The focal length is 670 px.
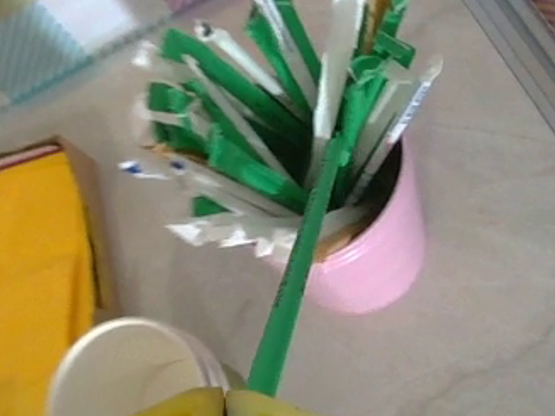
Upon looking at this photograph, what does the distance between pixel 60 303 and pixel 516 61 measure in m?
0.378

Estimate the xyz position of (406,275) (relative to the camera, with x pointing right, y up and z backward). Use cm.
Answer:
(8.0, -4.2, -43.3)

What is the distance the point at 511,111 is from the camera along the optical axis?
1.586ft

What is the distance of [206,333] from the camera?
1.593 feet

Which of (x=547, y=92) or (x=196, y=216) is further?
(x=547, y=92)

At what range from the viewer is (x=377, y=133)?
0.333 m

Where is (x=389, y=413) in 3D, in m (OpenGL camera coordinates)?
(0.070, -0.131, -0.440)

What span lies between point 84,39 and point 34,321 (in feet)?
0.849

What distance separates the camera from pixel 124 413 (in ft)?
1.313

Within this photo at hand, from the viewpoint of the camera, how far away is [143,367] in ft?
1.322

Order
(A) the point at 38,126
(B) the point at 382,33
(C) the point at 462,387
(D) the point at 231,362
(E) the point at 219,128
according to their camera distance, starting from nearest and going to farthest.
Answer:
(B) the point at 382,33, (E) the point at 219,128, (C) the point at 462,387, (D) the point at 231,362, (A) the point at 38,126

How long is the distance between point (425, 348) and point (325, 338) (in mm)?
66

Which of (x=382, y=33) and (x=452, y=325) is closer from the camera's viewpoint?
(x=382, y=33)

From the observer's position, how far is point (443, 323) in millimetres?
450

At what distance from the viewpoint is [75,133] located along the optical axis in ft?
1.882

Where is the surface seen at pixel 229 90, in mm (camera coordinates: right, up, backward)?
(-24, 59, -331)

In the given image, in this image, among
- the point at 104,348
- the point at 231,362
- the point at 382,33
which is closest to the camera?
the point at 382,33

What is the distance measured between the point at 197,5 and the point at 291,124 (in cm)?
27.1

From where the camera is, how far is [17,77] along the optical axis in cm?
59.0

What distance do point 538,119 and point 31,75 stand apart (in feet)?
1.409

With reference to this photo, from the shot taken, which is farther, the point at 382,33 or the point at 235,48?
the point at 235,48

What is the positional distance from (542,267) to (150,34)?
15.04 inches

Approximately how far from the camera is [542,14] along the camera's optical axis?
546 mm
